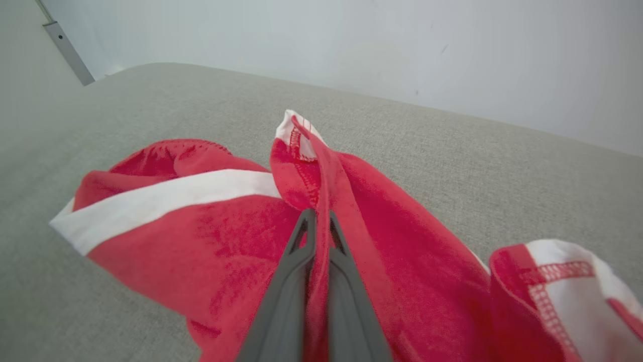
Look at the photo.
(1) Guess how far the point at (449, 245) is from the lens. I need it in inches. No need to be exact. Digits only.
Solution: 5
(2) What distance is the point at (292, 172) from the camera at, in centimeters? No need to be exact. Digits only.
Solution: 13
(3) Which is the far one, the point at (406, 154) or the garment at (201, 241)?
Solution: point at (406, 154)
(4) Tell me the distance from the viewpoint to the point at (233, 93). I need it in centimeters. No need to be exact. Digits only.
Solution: 32
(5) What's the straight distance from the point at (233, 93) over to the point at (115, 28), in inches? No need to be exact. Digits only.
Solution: 35
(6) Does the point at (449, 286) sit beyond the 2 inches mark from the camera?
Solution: yes
